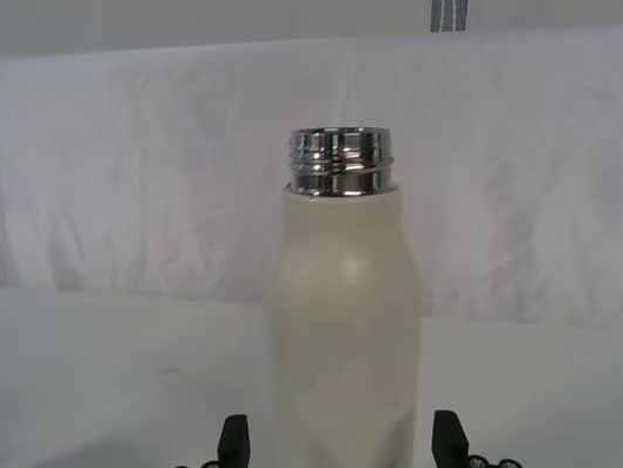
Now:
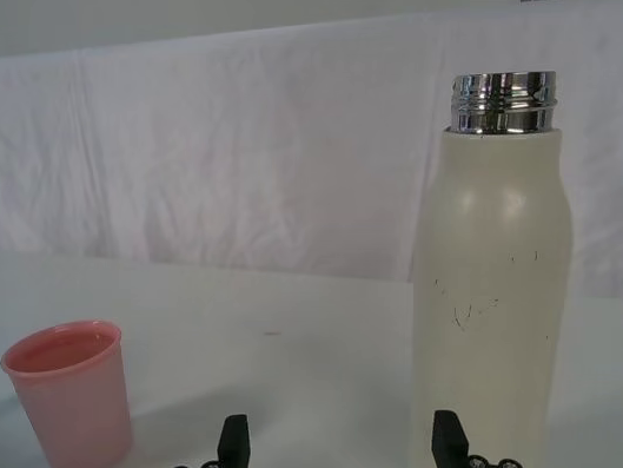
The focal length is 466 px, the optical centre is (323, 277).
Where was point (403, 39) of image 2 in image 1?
[308, 64]
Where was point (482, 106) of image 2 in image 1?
[317, 167]
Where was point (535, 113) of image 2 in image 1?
[370, 175]
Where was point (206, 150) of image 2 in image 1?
[111, 172]
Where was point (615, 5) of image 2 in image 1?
[505, 41]
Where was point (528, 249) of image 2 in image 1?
[368, 315]
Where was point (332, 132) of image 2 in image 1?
[241, 156]
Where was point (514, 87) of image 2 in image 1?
[346, 149]
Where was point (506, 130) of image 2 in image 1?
[343, 192]
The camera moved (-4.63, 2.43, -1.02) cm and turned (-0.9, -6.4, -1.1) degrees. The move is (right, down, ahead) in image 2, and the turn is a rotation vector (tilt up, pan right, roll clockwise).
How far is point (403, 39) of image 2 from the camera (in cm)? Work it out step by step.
In image 1: (308, 64)
Lens distortion: small
Without the rotation = (308, 64) rotated by (0.9, 6.4, 1.1) degrees = (364, 55)
Disparity in x = 364 - 403 = -39 px
Pixels from centre = 364 - 323 = 41 px
Depth = (focal length · move right - pixels from centre · move ahead) / disparity = (466 · (-4.63) - 41 · (-1.02)) / (-39) = (-2157.58 - (-41.82)) / (-39) = -2115.76 / (-39) = 54.3 cm
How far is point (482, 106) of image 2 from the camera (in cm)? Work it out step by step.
In image 1: (317, 167)
Lens distortion: small
Without the rotation = (317, 167) rotated by (0.9, 6.4, 1.1) degrees = (371, 159)
Disparity in x = 371 - 482 = -111 px
Pixels from centre = 371 - 323 = 48 px
Depth = (focal length · move right - pixels from centre · move ahead) / disparity = (466 · (-4.63) - 48 · (-1.02)) / (-111) = (-2157.58 - (-48.96)) / (-111) = -2108.62 / (-111) = 19.0 cm
